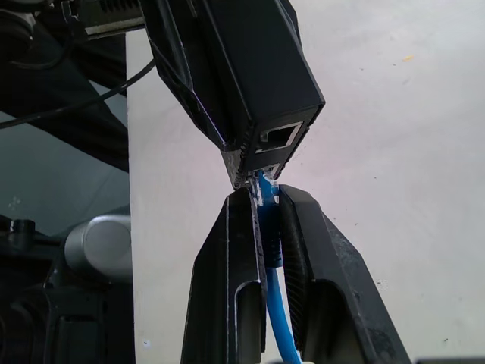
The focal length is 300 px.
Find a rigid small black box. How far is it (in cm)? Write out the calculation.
Location: (250, 76)
Edge pixels: (224, 93), (313, 79)
Apparent size = √((313 − 224)² + (93 − 79)²) = 90 px
True size ≈ 2.2 cm
Depth = focal length × true size / apparent size = 300 × 2.2 / 90 = 7.3 cm
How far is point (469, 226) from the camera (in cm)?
16.9
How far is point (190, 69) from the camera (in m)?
0.08
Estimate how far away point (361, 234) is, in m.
0.19
